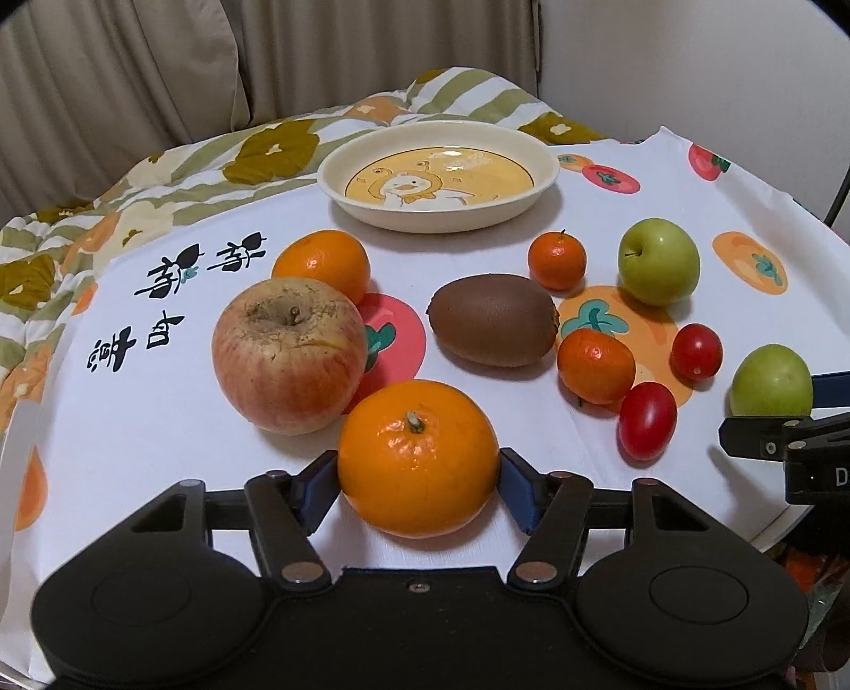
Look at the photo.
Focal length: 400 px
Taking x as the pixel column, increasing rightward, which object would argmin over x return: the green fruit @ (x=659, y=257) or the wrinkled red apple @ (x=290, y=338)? The wrinkled red apple
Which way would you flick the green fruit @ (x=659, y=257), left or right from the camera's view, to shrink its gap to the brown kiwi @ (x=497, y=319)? Left
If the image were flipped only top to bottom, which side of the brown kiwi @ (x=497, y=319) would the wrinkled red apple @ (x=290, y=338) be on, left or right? Left
